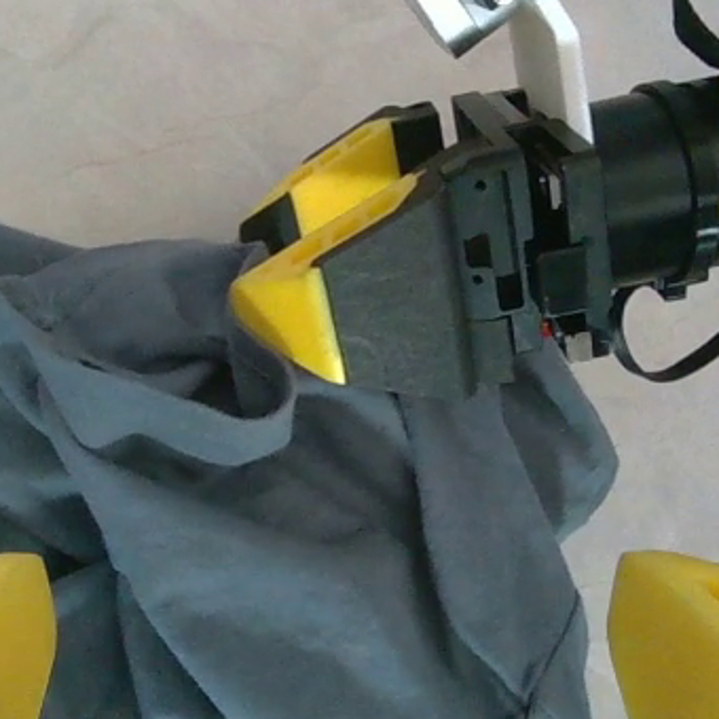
- From the wrist camera view, how far is the grey cloth @ <316, 588> from the fingertips? Give it in centimetres. A rough figure will do.
= 15
